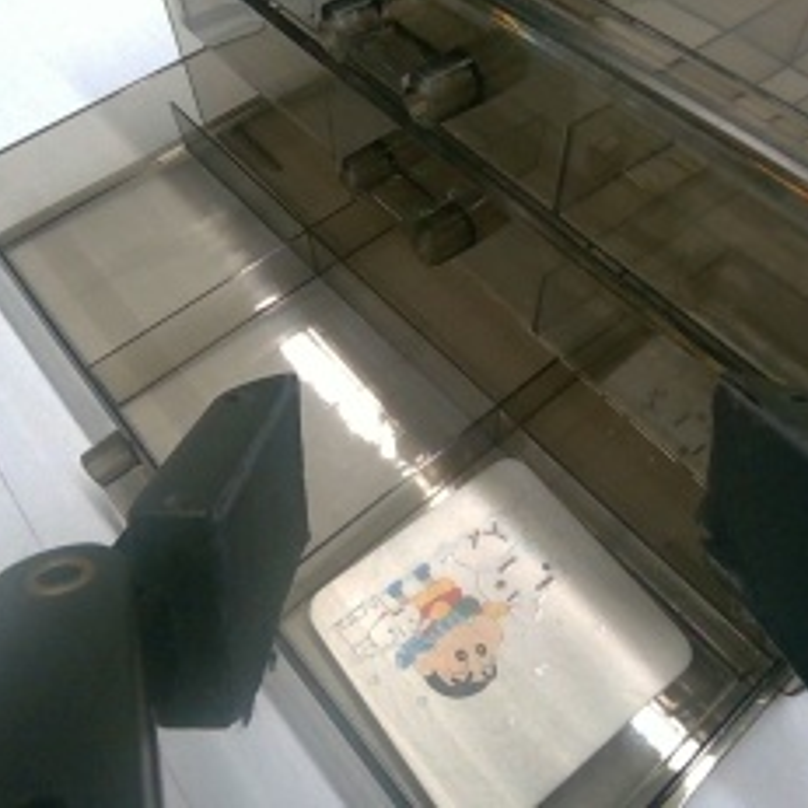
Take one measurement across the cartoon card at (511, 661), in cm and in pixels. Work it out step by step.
Actual size ≈ 5.6 cm
Opposite edges: (403, 531), (589, 754)
Size in pixels = √((589 − 403)² + (754 − 531)²) = 290 px
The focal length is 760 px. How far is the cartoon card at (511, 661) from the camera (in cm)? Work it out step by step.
Depth = focal length × actual size / size in pixels = 760 × 5.6 / 290 = 14.7 cm
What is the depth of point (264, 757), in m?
0.15
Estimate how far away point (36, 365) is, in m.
0.20
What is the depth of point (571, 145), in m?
0.12
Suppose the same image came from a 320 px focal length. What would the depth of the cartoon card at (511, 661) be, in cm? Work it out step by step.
Depth = focal length × actual size / size in pixels = 320 × 5.6 / 290 = 6.2 cm
